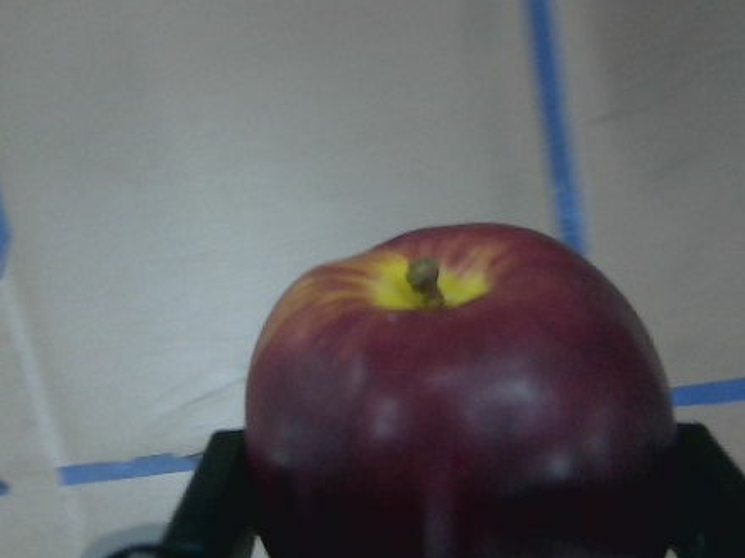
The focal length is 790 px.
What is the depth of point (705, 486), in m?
0.127
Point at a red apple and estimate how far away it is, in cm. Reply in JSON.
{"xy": [458, 399], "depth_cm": 12.6}
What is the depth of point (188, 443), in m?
0.354
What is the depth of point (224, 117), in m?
0.318
